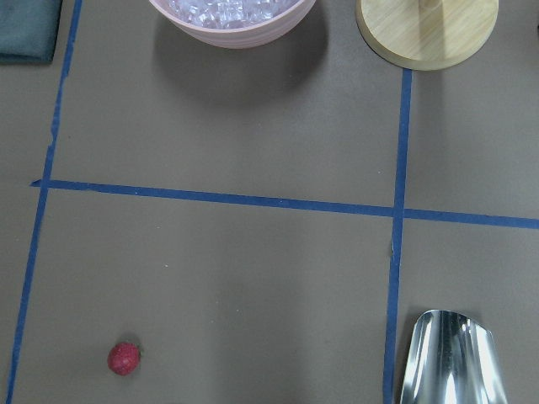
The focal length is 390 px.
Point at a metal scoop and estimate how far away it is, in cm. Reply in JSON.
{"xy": [447, 358], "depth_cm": 36.7}
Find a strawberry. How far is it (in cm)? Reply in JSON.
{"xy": [123, 358], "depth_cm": 38.9}
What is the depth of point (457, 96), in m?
0.41
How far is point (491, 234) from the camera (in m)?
0.39
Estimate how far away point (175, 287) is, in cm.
41.9
